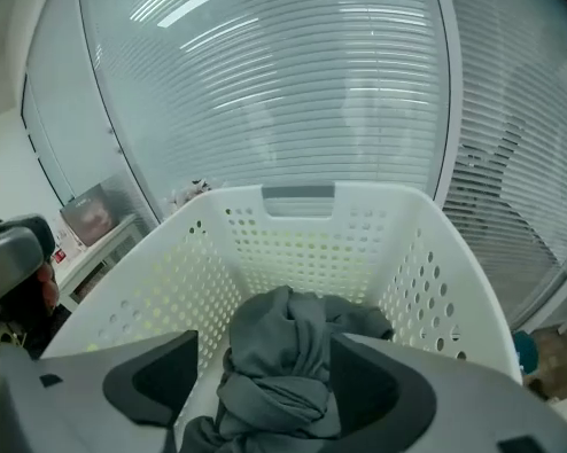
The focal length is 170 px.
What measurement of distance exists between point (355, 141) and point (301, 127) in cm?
13.5

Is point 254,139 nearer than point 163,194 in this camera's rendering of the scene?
Yes

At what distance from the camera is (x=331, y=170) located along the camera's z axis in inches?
18.08

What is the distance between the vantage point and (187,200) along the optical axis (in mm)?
361

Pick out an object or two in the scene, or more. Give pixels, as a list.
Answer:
- twisted grey clothes [276, 413]
- basket [297, 195]

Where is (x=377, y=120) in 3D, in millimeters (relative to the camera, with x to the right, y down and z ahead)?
(220, -246, 360)

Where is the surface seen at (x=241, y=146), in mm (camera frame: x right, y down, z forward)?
(-116, -235, 474)

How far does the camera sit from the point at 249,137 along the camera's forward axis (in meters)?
0.455

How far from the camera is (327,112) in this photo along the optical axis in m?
0.381

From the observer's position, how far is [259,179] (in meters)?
0.522

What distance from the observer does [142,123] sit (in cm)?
46.9

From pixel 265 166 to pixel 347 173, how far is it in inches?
8.89

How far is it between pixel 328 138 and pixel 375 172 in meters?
0.148

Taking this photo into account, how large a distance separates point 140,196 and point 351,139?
0.863m

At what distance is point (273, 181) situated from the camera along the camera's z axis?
517mm

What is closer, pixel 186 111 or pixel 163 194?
pixel 186 111

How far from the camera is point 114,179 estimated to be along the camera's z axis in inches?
25.25

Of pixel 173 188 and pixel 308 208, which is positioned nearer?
pixel 308 208
